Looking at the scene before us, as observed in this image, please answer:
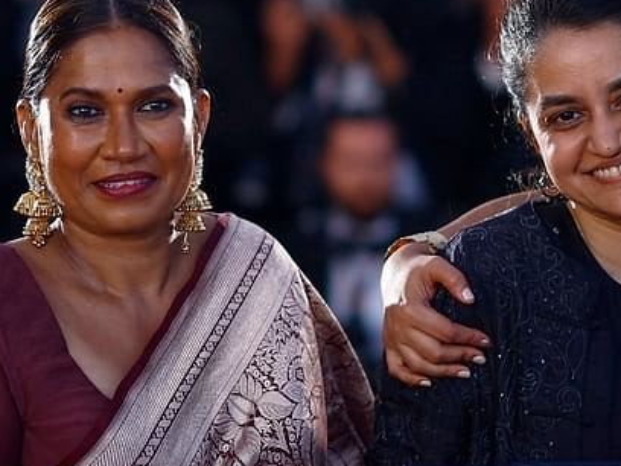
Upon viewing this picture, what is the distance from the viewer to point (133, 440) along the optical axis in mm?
2695

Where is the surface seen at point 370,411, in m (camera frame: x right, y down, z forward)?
(0.08, 0.25, 3.10)

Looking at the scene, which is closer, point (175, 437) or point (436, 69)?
point (175, 437)

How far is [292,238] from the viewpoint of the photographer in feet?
18.2

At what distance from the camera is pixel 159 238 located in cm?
284

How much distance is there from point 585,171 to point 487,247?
0.18 m

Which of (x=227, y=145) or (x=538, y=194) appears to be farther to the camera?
(x=227, y=145)

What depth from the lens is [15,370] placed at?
2.66 m

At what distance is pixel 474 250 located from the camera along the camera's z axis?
2824 mm

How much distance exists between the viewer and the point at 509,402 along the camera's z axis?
9.00 ft

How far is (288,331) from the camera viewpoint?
290cm

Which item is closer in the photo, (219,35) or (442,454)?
(442,454)

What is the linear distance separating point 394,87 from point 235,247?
2.89m

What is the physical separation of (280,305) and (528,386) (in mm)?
359

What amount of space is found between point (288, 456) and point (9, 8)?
10.6ft

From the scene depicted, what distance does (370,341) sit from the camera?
5.33 meters

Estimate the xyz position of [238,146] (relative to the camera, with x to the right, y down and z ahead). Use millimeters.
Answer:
(-185, -220, 5710)

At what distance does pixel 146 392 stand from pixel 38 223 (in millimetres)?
259

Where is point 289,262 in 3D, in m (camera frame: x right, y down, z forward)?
(-0.03, 0.04, 2.98)

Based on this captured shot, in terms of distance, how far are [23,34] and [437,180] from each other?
1.14m

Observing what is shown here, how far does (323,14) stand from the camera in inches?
232
